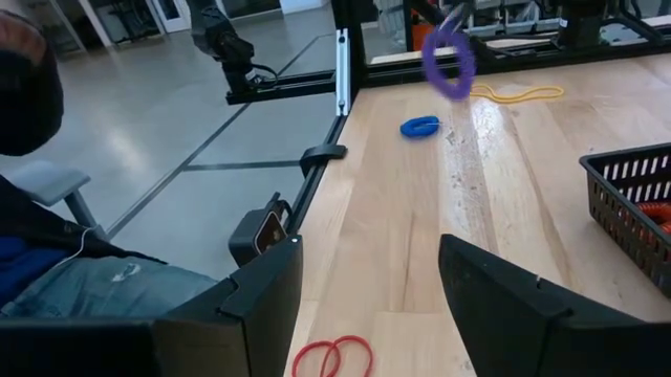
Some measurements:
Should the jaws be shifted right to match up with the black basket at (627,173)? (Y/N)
Y
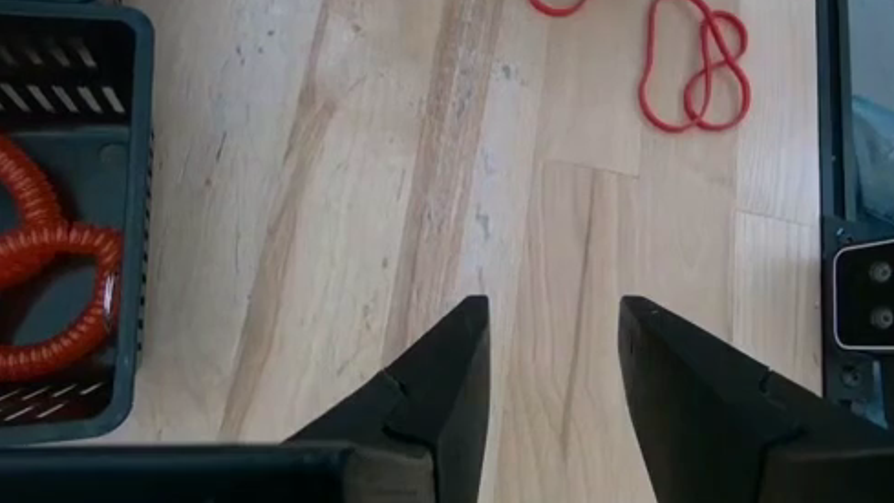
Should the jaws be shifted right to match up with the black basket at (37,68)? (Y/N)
N
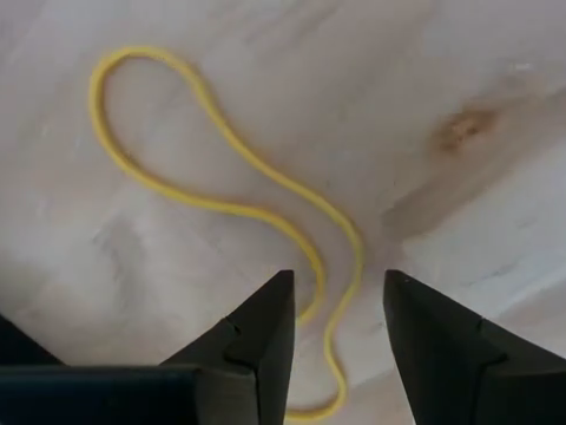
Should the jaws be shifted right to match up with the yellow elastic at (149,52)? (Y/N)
N
